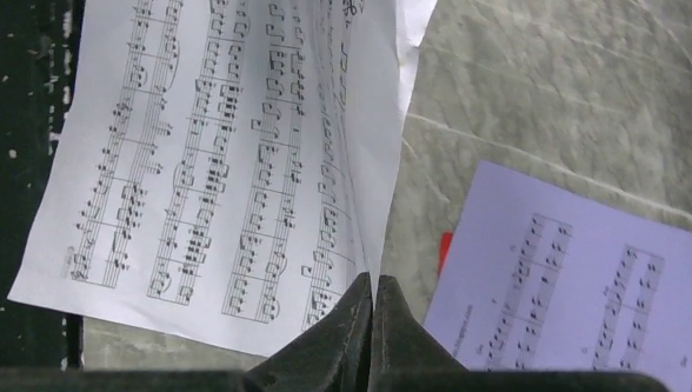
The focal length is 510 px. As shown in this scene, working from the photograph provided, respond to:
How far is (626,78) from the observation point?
0.907 ft

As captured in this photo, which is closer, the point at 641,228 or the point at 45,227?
the point at 641,228

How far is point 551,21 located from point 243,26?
17.3 centimetres

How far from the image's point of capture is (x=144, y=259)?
277mm

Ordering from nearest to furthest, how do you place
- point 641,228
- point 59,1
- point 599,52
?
point 641,228 < point 599,52 < point 59,1

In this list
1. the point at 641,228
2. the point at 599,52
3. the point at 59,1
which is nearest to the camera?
the point at 641,228

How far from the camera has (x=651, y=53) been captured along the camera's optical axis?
27.8 cm

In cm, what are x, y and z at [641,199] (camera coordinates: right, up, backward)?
(16.3, -0.2, -26.6)

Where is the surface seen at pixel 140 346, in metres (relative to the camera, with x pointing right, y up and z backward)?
(-0.106, -0.078, -0.271)

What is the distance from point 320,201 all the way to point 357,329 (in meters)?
0.178

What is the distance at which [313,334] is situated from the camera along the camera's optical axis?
9.7 centimetres

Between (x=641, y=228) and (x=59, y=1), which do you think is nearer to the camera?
(x=641, y=228)

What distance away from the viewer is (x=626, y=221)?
261 mm

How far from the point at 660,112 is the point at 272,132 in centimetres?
21.6

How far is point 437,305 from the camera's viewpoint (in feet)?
0.862

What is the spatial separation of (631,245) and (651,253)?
1.1cm

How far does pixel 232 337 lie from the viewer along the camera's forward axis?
0.268m

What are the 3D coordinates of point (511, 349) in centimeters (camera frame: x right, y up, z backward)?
(8.6, -7.9, -25.4)

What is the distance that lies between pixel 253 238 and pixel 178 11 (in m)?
0.133

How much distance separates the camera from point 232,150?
11.15 inches

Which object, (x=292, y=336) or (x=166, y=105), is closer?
(x=292, y=336)

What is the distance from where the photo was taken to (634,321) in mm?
250

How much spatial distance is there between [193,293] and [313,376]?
0.694 feet
